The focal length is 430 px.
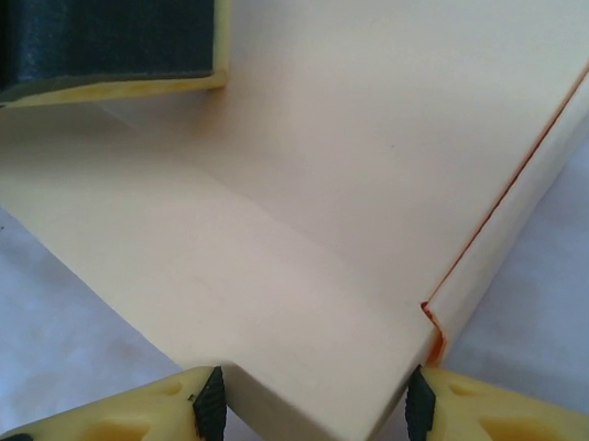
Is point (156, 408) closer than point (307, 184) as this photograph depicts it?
Yes

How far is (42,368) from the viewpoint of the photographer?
0.13 meters

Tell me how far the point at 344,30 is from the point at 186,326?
0.290 feet

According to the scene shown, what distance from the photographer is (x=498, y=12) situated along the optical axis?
11.1 cm

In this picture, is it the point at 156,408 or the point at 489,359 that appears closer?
the point at 156,408

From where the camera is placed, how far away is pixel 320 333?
8.9cm

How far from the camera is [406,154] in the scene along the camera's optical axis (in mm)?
99

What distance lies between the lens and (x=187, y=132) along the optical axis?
0.12 meters

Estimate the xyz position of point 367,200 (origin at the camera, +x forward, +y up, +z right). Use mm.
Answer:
(97, 4, 16)

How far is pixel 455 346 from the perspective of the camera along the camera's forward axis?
11.4 centimetres

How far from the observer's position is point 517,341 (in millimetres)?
111

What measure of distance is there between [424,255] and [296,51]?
2.69 inches

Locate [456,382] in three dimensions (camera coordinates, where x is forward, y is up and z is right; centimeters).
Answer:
(8.0, -3.1, 3.1)

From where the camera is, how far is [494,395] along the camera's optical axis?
7.3 centimetres

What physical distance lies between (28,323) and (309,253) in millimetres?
106

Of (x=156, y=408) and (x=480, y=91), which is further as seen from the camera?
(x=480, y=91)

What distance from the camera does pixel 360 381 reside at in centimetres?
8.4

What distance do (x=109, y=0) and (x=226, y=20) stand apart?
3.0cm

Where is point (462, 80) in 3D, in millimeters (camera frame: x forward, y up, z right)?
(104, 34, 41)

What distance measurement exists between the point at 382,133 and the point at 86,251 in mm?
80

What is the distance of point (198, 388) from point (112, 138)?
78 mm
